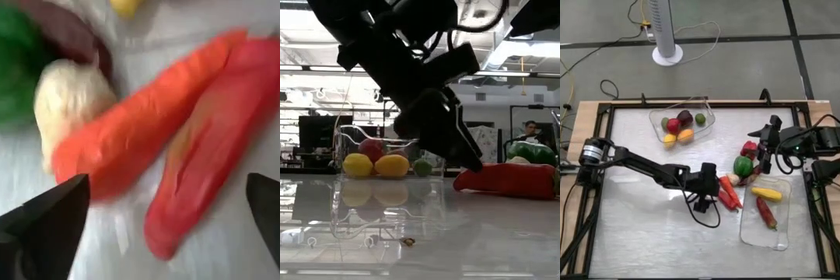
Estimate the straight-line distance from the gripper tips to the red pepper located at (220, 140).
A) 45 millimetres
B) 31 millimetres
B
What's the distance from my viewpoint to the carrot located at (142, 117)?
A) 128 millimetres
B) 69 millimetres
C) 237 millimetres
A
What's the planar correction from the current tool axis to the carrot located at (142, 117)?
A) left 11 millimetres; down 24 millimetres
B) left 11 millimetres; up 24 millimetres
B
